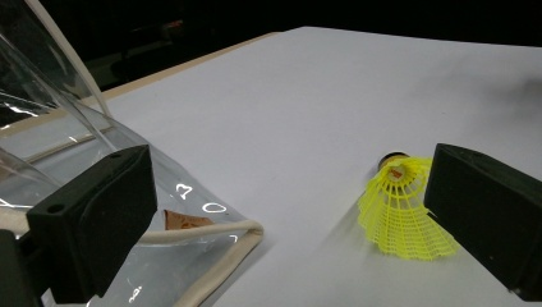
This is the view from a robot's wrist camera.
Operator: Which is closest to the camera between the spot at <247, 265> and the spot at <38, 70>?
Robot: spot at <247, 265>
Operator: Which is closest to the camera between the spot at <168, 173> and the spot at <280, 274>?
Robot: spot at <280, 274>
Operator: Which is closest to the camera between the spot at <191, 186> and the spot at <325, 228>?
Robot: spot at <325, 228>
Operator: Range to the spot at <262, 197>, in centimeters? Number only.
Robot: 20.5
Operator: Quick check: how far is the spot at <191, 186> from the spot at <168, 173>, in centimeters? Number only.
Robot: 2.9
Operator: The spot at <325, 228> is how far from the spot at <262, 197>, in centimeters? Number only.
Robot: 5.1
